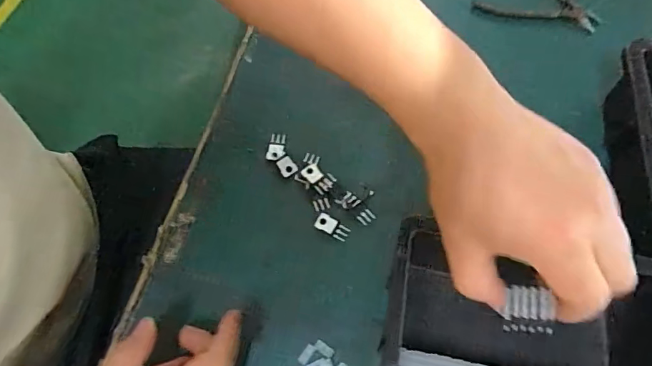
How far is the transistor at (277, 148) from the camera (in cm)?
44.4
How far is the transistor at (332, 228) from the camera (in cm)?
40.9
